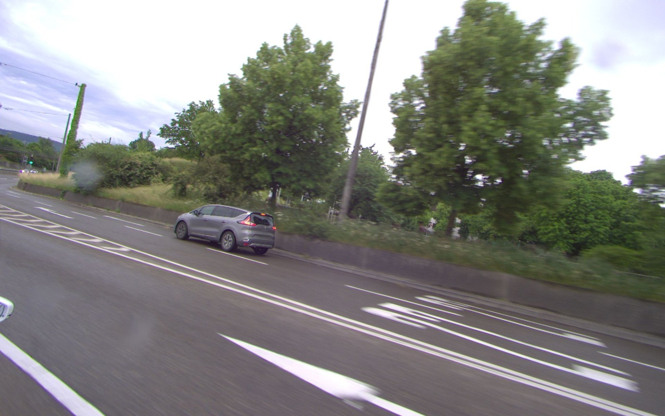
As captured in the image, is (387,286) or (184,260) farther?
(387,286)

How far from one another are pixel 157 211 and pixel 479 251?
1915cm

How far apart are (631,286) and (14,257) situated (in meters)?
14.4

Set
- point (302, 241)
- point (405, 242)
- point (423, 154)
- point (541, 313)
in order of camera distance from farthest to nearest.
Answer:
point (302, 241) > point (405, 242) > point (423, 154) > point (541, 313)

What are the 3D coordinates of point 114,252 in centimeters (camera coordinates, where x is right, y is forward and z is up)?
(-525, 816, -82)

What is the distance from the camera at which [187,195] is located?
23.6m

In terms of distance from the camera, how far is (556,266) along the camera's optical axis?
1035cm

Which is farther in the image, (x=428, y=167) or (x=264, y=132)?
(x=264, y=132)

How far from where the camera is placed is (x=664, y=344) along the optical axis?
8.06m

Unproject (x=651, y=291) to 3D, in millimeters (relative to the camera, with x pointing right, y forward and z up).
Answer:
(8454, 9110, -1909)

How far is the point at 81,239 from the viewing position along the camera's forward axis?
30.7 feet

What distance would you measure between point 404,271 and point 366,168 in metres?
11.0

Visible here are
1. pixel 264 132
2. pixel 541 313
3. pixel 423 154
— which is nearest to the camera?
pixel 541 313

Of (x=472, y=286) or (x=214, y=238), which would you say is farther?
(x=214, y=238)

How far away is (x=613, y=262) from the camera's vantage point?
11.2m

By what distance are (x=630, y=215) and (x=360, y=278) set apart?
63.9 m

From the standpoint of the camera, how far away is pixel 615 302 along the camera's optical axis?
9.20m

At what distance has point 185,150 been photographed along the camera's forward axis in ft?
154

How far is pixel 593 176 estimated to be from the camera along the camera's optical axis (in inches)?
2894

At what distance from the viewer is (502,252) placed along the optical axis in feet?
37.4

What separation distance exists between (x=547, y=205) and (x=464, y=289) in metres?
3.77

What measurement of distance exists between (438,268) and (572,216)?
59492 mm

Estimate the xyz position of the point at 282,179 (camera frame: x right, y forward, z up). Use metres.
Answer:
(-2.61, 17.29, 1.87)
